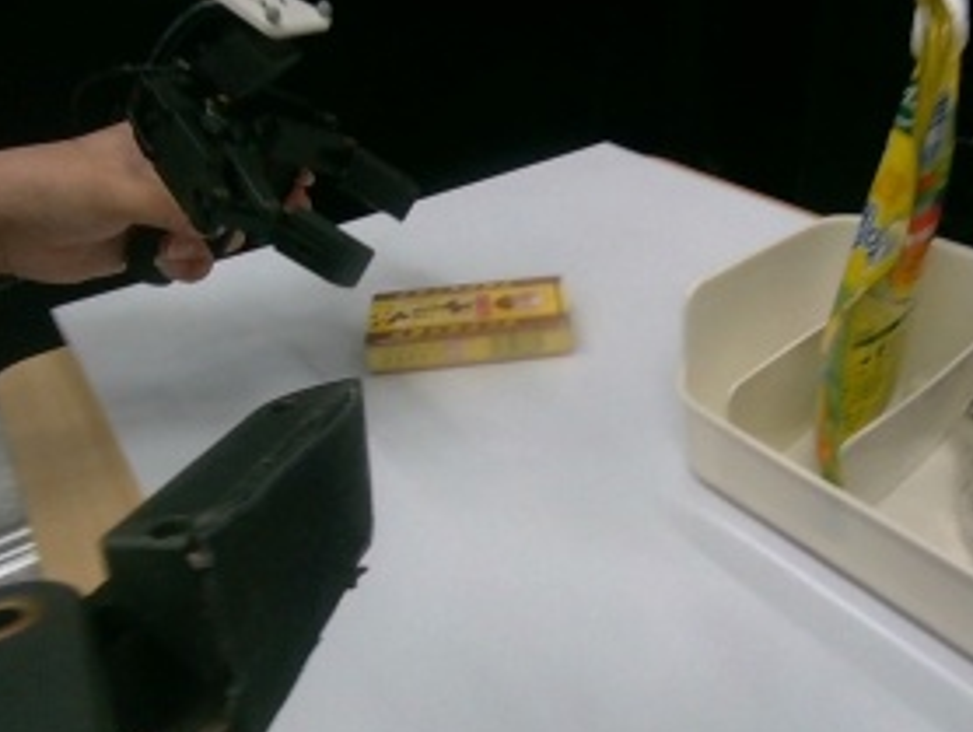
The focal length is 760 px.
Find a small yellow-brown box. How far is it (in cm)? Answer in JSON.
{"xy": [491, 320], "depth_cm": 45.0}
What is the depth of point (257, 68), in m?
0.349
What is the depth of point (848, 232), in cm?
38.6
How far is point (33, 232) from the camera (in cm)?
35.5
